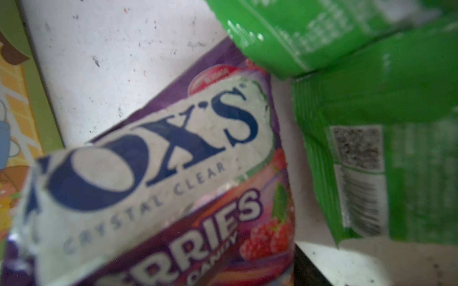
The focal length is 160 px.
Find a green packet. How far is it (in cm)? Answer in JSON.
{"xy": [376, 107], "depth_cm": 4.9}
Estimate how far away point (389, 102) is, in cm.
4.6
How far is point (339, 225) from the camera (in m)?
0.075
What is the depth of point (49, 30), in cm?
10.2
